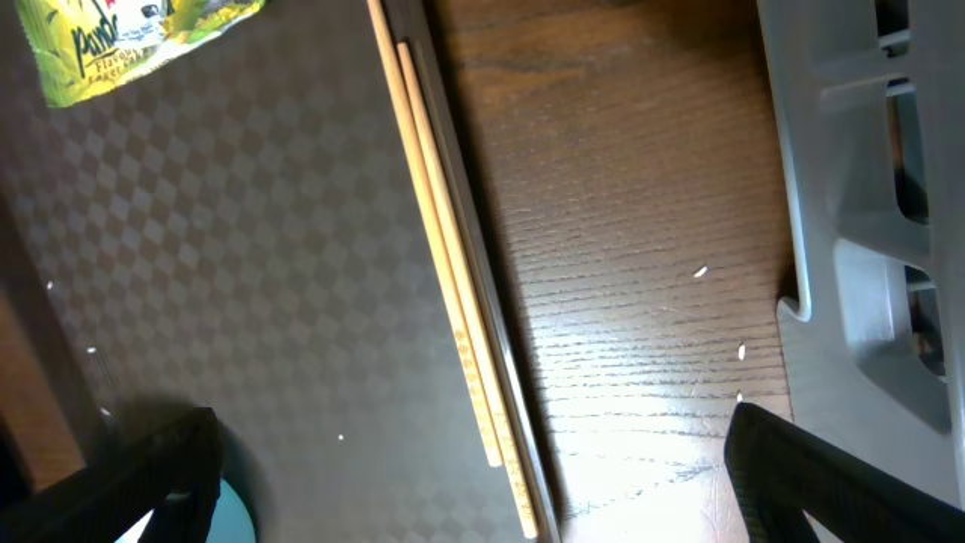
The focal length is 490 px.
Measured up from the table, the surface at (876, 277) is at 66 millimetres.
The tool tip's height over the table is 132 millimetres.
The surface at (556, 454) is 0 millimetres above the table.
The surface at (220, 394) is 0 millimetres above the table.
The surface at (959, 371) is 102 millimetres above the table.
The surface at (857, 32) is 72 millimetres above the table.
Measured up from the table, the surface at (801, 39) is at 57 millimetres.
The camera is 211 millimetres above the table.
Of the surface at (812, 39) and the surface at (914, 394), the surface at (914, 394) is higher.
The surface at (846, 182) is 64 millimetres above the table.
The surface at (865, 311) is 63 millimetres above the table.
